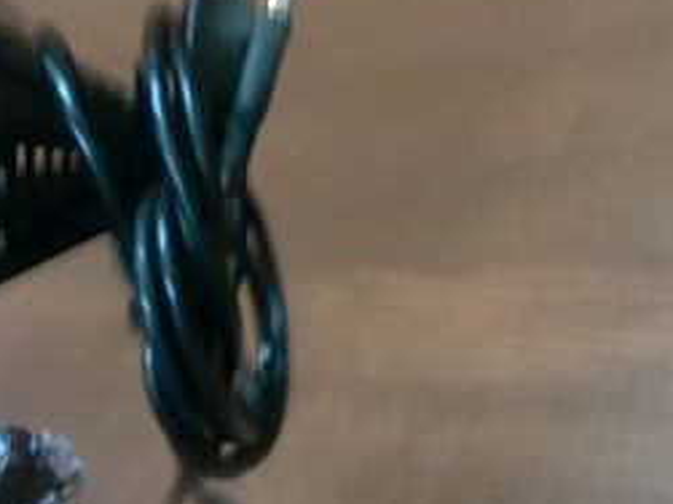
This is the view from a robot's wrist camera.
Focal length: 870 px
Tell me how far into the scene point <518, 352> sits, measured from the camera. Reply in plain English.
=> I'd say 48.5 centimetres.
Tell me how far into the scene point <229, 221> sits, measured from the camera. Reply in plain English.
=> I'd say 20.2 centimetres.
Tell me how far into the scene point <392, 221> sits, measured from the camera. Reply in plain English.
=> I'd say 60.7 centimetres.
